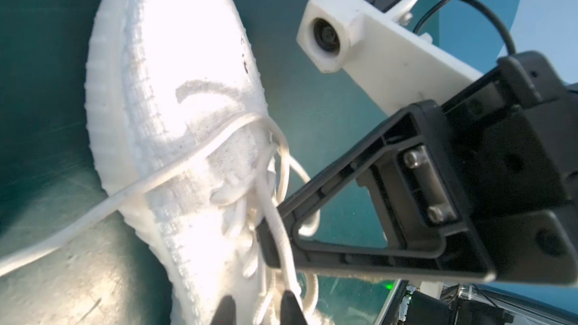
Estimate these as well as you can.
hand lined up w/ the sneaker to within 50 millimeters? No.
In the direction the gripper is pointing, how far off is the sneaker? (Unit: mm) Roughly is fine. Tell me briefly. 47 millimeters.
